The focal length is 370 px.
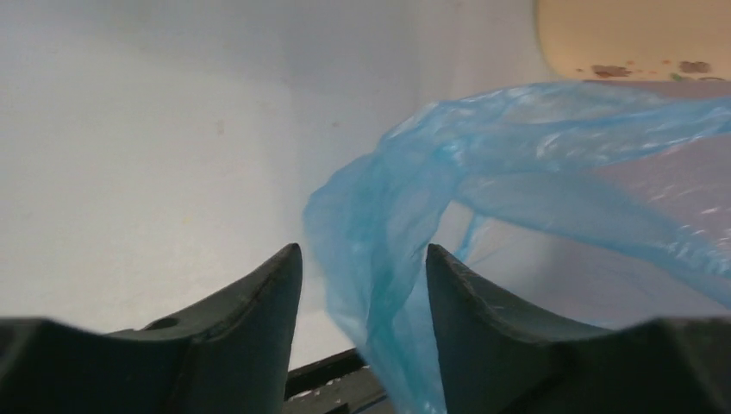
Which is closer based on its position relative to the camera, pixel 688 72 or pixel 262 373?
pixel 262 373

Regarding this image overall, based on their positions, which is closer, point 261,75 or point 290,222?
point 261,75

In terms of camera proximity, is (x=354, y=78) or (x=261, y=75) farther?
(x=354, y=78)

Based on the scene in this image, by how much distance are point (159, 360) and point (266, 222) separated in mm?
279

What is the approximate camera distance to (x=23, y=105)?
0.683 ft

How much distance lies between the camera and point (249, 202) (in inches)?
12.07

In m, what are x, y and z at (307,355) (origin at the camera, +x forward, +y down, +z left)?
(0.385, 0.153, 0.063)

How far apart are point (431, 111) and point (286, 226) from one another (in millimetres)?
210

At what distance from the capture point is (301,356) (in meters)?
0.379

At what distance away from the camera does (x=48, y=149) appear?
21.9 centimetres

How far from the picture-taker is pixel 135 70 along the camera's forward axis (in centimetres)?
23.7

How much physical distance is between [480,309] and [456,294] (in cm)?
1.6

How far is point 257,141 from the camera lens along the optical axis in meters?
0.299

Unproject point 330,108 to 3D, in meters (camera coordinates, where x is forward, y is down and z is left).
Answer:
(0.336, -0.091, 0.033)

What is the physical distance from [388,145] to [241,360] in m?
0.328

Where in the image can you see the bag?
[380, 250]

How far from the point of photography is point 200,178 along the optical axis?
0.912ft

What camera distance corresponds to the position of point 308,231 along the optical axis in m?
0.350
